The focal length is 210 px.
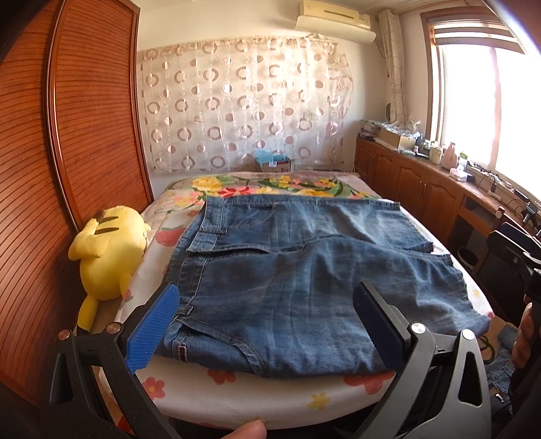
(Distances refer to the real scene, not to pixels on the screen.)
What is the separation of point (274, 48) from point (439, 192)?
195.9 centimetres

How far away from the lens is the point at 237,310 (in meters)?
0.248

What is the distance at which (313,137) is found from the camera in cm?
203.2

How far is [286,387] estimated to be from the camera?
0.594 ft

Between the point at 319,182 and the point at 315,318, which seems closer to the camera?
the point at 315,318

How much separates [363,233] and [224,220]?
0.303 meters

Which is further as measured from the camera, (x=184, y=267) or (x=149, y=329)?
(x=184, y=267)

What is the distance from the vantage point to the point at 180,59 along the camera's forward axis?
4.705 feet

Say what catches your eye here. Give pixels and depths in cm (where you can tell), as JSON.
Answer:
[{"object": "slatted wooden wardrobe", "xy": [68, 152]}, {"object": "yellow plush toy", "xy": [108, 250], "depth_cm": 45.7}, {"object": "floral cover", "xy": [264, 187]}]

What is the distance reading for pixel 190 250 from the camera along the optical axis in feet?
1.073

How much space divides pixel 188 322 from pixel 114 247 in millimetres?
428

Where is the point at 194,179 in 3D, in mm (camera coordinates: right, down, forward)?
(-491, -331, 1382)

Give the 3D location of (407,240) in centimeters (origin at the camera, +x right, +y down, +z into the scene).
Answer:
(32.1, 3.1, 39.0)

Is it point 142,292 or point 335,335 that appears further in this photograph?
point 142,292

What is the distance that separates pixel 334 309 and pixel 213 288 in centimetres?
16.8

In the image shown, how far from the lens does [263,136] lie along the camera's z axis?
2.010 metres

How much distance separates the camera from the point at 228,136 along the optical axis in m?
1.952

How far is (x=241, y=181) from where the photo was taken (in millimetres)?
1413
